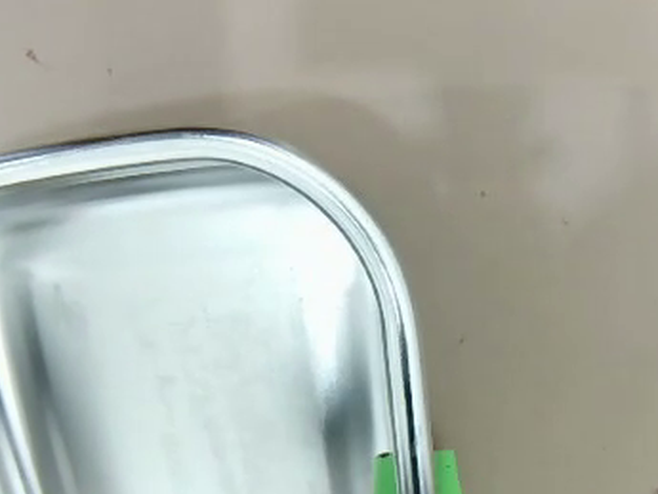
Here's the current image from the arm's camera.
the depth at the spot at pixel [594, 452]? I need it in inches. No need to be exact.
approx. 6 inches
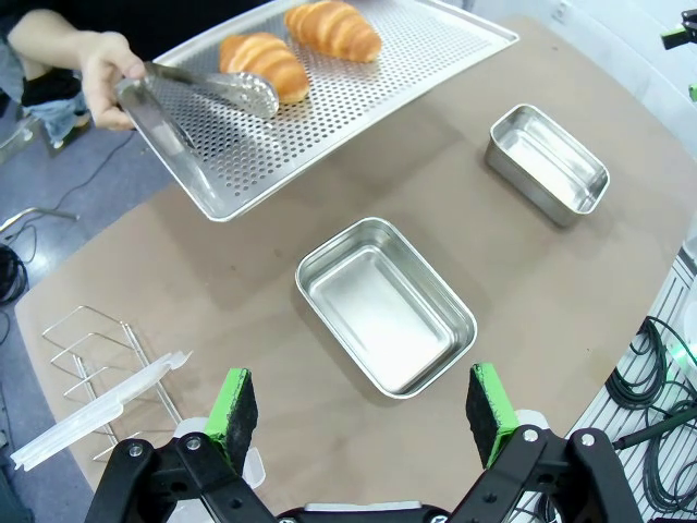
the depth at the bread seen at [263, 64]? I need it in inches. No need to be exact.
approx. 12 inches
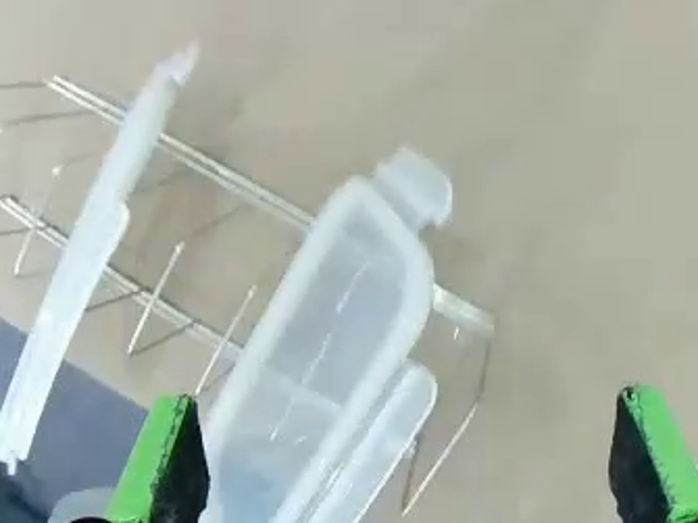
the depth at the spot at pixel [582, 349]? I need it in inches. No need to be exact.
approx. 16 inches
